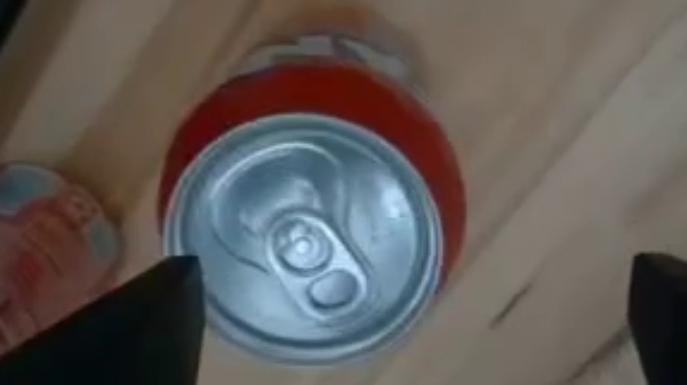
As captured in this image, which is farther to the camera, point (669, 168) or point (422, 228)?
point (669, 168)

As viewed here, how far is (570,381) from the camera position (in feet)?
0.98

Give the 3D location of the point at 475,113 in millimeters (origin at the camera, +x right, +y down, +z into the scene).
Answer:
(45, -27, 263)

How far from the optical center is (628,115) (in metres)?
0.26

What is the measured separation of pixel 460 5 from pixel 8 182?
0.16m

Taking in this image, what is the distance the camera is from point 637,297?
0.351 feet

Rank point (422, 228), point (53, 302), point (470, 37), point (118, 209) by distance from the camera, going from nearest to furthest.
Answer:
point (422, 228) → point (53, 302) → point (470, 37) → point (118, 209)

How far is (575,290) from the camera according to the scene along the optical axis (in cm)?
28.4

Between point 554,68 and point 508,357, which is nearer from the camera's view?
point 554,68

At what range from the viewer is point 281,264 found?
0.526 feet

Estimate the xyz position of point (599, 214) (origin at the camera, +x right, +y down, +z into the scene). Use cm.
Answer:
(9.0, 0.7, 27.3)

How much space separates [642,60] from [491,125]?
0.175ft

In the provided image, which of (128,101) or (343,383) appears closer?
(128,101)

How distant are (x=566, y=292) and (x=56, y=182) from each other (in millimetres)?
186

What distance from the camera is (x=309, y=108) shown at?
15.7cm

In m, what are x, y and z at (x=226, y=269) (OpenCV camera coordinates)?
(-0.024, 0.016, 0.162)

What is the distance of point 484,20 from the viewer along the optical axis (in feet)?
0.83

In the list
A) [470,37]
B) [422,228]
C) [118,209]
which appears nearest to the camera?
[422,228]

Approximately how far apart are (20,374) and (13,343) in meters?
0.14

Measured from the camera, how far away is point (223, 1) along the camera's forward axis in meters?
0.25

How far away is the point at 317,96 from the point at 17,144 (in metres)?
0.16

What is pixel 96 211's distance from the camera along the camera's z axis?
0.27 meters
